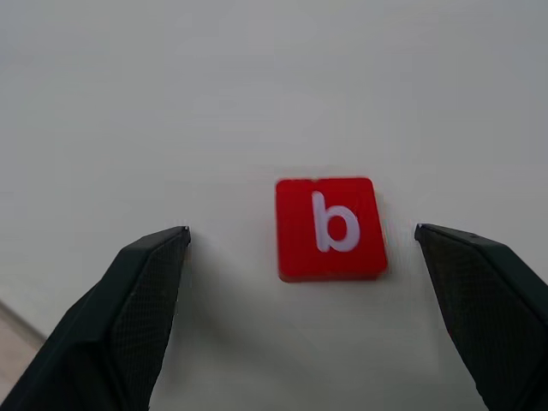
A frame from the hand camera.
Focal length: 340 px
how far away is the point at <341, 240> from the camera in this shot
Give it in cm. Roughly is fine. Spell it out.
ten centimetres
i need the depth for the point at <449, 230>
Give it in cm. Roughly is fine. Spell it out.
nine centimetres
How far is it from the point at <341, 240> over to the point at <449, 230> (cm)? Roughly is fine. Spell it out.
three centimetres
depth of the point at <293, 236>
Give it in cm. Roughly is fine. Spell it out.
ten centimetres
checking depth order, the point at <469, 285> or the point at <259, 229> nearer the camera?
the point at <469, 285>
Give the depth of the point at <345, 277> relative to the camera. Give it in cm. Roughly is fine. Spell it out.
ten centimetres
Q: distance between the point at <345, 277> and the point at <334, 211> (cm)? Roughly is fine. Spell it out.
two centimetres
